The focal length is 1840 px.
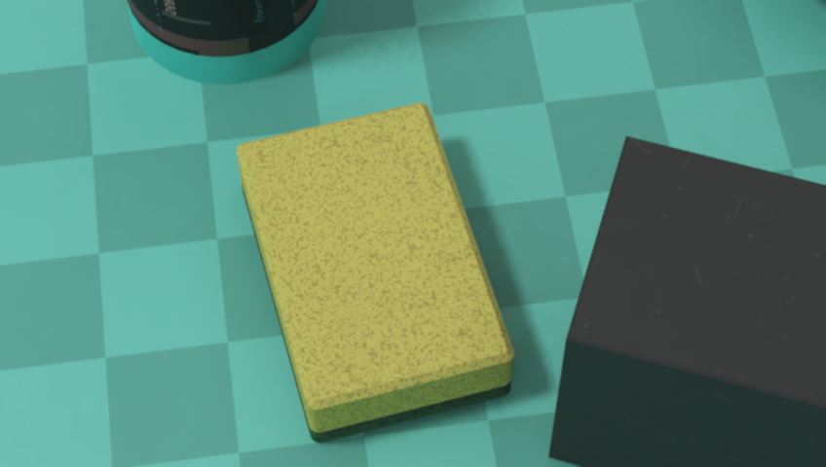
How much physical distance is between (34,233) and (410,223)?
11.9 centimetres

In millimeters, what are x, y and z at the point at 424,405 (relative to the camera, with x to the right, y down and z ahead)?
(3, 49, 524)

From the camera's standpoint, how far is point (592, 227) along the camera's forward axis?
1.855 feet

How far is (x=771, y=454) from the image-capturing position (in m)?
0.482

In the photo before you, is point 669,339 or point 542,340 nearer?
point 669,339

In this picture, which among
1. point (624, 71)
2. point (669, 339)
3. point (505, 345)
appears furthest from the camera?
point (624, 71)

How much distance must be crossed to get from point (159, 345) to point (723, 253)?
0.173m

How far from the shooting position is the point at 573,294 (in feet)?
1.815

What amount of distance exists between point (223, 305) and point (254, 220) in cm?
2.8

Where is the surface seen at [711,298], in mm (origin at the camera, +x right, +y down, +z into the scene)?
(76, 17, 468)

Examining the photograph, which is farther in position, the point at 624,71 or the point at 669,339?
the point at 624,71

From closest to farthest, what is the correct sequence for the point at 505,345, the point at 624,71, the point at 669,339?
1. the point at 669,339
2. the point at 505,345
3. the point at 624,71

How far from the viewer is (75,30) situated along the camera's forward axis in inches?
23.82

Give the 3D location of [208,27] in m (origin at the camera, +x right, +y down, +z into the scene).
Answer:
(-0.063, -0.064, 0.568)

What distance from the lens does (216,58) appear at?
58.2cm

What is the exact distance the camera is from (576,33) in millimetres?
604

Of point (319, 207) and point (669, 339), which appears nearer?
point (669, 339)

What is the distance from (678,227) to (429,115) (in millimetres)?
108

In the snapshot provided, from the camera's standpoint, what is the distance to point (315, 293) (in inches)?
20.66

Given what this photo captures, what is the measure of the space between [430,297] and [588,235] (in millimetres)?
66

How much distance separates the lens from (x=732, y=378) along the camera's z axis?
0.456 metres

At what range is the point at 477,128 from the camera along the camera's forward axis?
0.584 m

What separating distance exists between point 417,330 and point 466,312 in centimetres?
1.5
